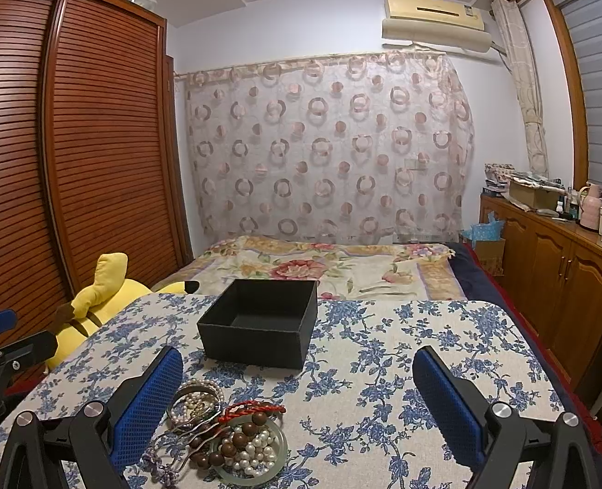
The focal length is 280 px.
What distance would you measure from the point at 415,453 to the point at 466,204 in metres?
2.26

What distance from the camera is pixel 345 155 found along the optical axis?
6.836 feet

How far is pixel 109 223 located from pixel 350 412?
1101 millimetres

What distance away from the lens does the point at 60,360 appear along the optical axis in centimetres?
45.0

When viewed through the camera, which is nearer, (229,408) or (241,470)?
(241,470)

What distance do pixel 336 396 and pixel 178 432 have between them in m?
0.17

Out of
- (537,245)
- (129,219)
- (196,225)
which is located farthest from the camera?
(196,225)

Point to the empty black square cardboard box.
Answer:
[259, 324]

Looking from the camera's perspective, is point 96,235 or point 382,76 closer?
point 96,235

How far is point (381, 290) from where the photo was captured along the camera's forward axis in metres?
1.06

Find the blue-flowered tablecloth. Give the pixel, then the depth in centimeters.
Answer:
(390, 420), 22.4 centimeters

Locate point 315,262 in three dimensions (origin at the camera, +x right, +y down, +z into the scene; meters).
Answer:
(0.068, 0.088, 1.373)

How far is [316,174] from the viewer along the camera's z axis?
85.10 inches

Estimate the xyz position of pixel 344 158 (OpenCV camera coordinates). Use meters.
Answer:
(0.327, -0.663, 2.089)

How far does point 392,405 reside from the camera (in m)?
0.24

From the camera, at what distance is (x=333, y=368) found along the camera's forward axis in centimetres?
30.7

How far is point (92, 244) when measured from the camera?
849 millimetres

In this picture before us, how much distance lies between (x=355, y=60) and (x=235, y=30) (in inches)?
41.54

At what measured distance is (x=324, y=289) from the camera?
109.3 centimetres
